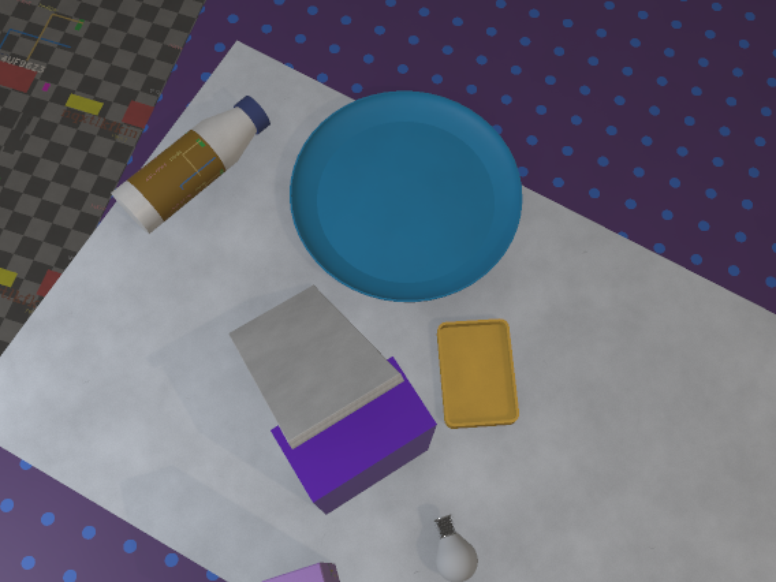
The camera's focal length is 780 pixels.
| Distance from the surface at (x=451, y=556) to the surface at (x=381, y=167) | 32.2 cm |
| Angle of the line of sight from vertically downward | 20° |
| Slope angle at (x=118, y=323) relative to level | 0° |
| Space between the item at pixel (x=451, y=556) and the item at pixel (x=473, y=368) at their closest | 6.6 cm |
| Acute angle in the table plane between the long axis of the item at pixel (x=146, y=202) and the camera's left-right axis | 45° |
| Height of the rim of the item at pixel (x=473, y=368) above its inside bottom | 0.8 cm |
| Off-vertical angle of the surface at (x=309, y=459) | 90° |
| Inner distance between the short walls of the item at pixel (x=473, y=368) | 7.9 cm |
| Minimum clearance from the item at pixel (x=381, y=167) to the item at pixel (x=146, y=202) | 3.4 cm |
